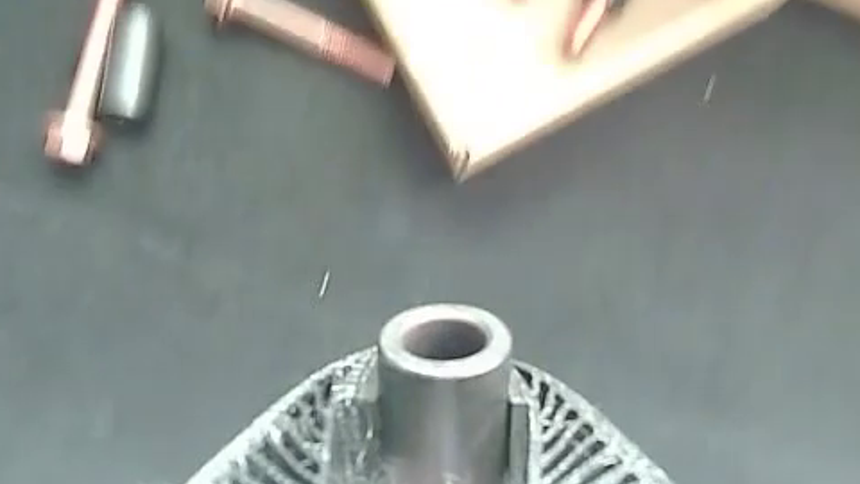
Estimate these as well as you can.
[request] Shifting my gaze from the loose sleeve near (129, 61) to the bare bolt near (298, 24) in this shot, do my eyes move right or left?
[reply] right
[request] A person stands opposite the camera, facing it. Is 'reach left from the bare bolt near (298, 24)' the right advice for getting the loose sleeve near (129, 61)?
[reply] no
